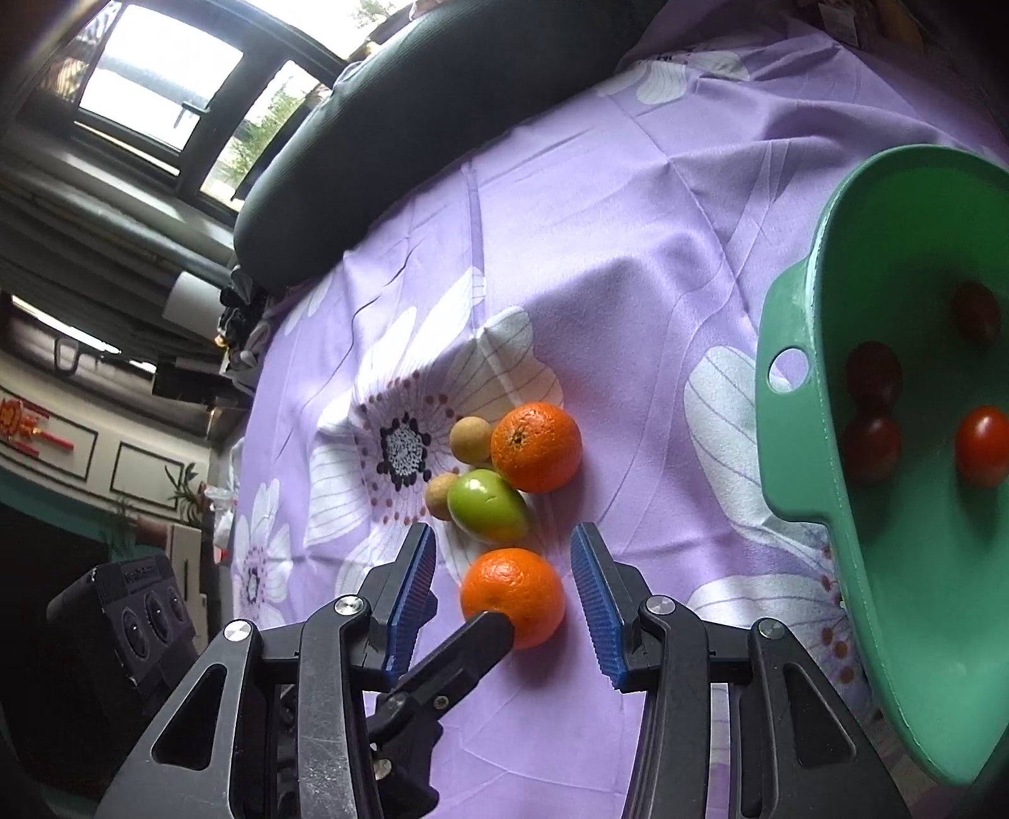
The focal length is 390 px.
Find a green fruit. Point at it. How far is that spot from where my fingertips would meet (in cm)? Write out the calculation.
Where the fingertips would meet: pixel (506, 539), depth ~ 12.9 cm
Green fruit: pixel (485, 507), depth ~ 18.1 cm
Ahead = object depth - fingertip depth = 18.1 - 12.9 = 5.2 cm
Right of the fingertips ~ -0.9 cm
Down from the fingertips ~ -0.1 cm
Total distance = sqrt(ahead**2 + right**2 + down**2) = sqrt(5.2**2 + (-0.9)**2 + (-0.1)**2) = 5.3 cm
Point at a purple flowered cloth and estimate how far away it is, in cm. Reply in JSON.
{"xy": [593, 266], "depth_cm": 18.2}
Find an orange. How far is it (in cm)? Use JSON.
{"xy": [516, 584], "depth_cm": 14.6}
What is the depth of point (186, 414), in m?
1.76
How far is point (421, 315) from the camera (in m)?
0.29
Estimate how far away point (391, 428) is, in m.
0.26
